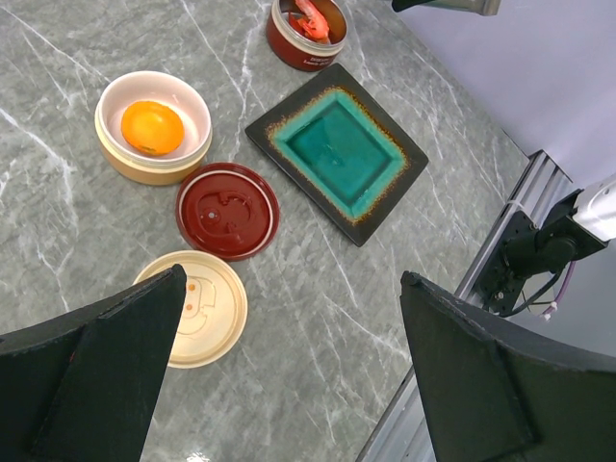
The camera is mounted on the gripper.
Query: How far is the red lid near (227, 214) laterally from where the fingertips are?
Result: 89 millimeters left
Query: The teal tray near (328, 135) sideways from the fingers: how far?
Result: 32 millimeters right
Query: How much more forward travel do the fingers need to be level with the red lid near (227, 214)?
Result: about 215 millimeters
Query: how far ahead along the gripper direction is the teal tray near (328, 135)
Result: about 363 millimeters
